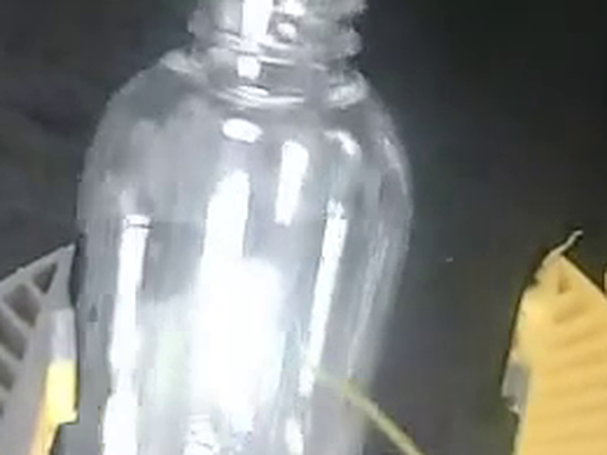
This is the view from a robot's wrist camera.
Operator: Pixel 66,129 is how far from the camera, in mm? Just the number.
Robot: 161
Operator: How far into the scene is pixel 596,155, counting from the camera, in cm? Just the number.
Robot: 16.3
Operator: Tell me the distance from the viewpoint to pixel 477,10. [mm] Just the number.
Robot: 153
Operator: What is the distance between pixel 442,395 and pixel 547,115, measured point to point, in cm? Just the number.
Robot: 5.1
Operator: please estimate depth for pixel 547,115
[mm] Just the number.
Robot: 161
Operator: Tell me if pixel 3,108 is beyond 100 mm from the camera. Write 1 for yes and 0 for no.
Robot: 1
